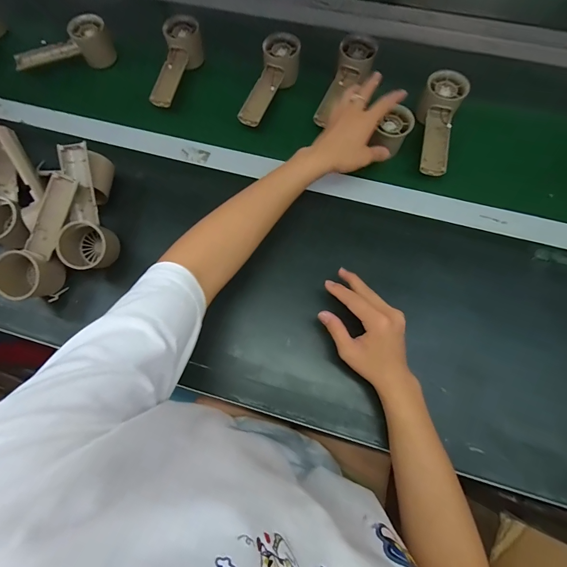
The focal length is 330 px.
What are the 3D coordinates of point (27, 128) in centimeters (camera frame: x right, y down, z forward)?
(-41.3, -25.0, 51.3)

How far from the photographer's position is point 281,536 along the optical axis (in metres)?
0.205

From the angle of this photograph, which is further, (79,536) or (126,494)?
(126,494)

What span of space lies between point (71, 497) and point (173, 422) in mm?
89

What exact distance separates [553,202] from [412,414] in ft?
2.468

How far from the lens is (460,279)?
467 millimetres

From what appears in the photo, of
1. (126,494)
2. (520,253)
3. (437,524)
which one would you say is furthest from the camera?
(520,253)

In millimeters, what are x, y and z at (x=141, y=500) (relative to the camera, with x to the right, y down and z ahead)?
(-72, 109, 166)

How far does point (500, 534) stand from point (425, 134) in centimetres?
49.4

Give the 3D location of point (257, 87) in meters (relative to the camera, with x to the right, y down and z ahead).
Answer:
(-0.041, -0.306, 0.511)

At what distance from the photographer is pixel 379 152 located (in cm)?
45.0

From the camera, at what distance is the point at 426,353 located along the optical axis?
471 millimetres

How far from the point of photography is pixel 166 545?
0.156 m

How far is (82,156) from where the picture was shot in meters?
0.405

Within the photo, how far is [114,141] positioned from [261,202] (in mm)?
327

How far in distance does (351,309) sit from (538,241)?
0.964 feet

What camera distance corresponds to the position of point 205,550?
0.535 ft

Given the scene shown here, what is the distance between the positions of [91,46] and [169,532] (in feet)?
2.242

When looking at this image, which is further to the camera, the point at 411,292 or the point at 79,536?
the point at 411,292

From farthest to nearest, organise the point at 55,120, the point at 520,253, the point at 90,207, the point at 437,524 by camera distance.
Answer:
the point at 55,120 > the point at 520,253 > the point at 90,207 > the point at 437,524

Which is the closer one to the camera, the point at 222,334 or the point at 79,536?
the point at 79,536

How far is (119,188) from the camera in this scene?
18.66 inches

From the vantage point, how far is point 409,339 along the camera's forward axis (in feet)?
1.564
